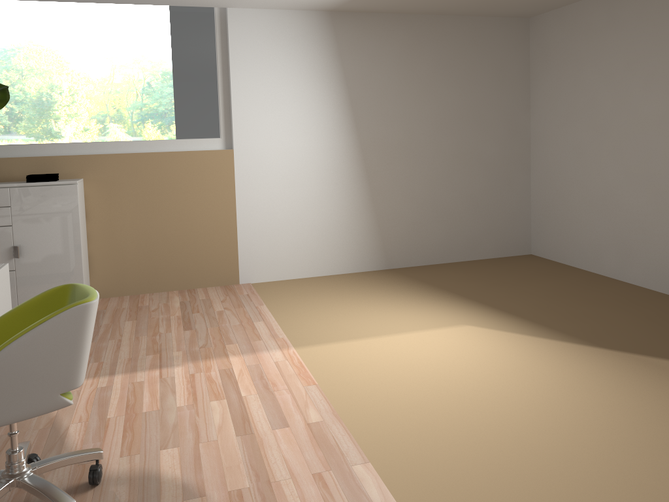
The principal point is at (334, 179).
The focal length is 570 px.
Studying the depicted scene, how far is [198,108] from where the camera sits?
17.9ft

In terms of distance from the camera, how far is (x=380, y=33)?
584cm

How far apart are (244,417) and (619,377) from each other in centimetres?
206

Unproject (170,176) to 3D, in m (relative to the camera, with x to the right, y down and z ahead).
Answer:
(-1.52, -0.03, 5.31)

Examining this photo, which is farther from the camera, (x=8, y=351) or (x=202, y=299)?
(x=202, y=299)

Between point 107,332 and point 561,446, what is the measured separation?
10.5 ft

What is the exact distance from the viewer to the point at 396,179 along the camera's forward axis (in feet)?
19.6

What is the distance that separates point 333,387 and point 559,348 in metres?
1.52

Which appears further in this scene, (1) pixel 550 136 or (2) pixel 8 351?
(1) pixel 550 136

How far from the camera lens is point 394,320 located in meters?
4.33

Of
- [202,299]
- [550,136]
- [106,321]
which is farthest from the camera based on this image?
[550,136]

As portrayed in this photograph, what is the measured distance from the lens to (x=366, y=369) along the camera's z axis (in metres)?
3.42

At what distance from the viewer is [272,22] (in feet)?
18.1

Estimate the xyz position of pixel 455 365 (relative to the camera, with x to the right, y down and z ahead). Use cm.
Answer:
(73, 111, 345)

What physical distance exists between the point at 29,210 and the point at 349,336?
2782 millimetres

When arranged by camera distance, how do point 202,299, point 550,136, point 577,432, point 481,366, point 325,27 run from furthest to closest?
point 550,136, point 325,27, point 202,299, point 481,366, point 577,432

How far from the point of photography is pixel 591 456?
244 centimetres

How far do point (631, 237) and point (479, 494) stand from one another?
3650 millimetres

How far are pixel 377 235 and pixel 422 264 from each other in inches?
24.0

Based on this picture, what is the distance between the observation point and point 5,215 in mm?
4602

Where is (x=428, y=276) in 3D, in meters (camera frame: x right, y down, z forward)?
(0.92, 0.95, 5.64)

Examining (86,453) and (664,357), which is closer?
(86,453)

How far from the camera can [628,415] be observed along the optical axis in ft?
9.11
